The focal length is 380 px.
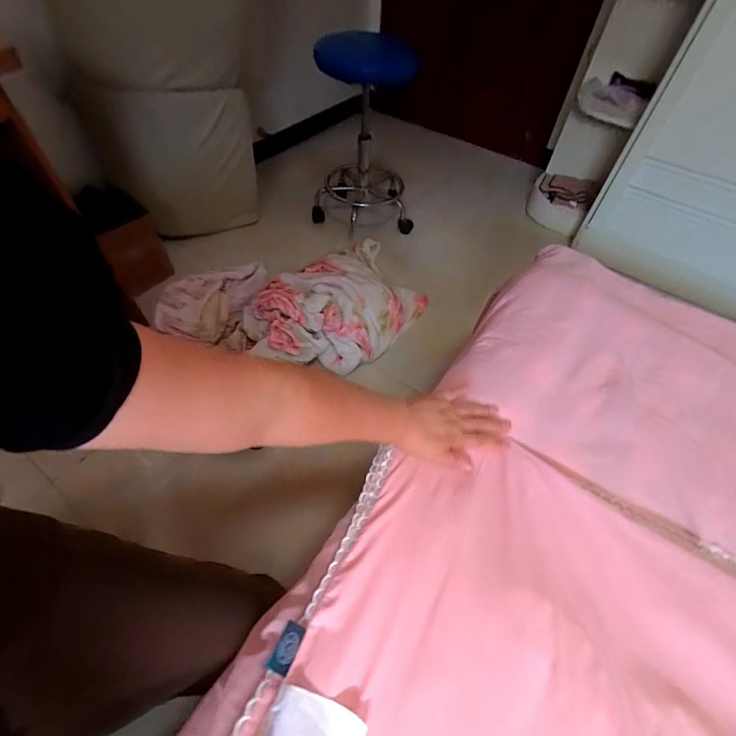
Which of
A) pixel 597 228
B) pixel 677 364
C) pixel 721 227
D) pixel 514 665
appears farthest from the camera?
pixel 597 228

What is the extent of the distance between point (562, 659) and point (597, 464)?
247 millimetres

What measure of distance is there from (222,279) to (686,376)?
1.26m

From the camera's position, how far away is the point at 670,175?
4.112 feet

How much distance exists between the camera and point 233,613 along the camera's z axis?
0.43 metres

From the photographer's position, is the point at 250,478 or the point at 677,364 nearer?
the point at 677,364

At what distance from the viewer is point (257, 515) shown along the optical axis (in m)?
1.00

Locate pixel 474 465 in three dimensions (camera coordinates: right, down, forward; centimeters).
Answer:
(14.1, 12.9, 50.5)

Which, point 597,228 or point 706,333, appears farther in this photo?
point 597,228

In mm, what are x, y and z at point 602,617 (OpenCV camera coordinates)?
(243, 259, 396)

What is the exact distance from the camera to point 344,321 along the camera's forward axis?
1154mm

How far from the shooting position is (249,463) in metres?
1.01

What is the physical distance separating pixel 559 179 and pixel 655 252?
1.549 ft

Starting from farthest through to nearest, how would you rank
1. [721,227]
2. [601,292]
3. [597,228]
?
1. [597,228]
2. [721,227]
3. [601,292]

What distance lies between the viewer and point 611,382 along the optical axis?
0.60 metres

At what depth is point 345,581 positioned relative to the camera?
40.7 centimetres

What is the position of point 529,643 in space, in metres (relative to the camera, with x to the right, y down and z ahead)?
(0.159, 0.272, 0.377)

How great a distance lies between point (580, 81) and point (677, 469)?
5.103 feet

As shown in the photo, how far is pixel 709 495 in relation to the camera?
505mm

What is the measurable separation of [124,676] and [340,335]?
889 mm

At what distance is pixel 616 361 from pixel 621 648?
1.355 ft

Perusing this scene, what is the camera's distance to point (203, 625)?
1.375 feet
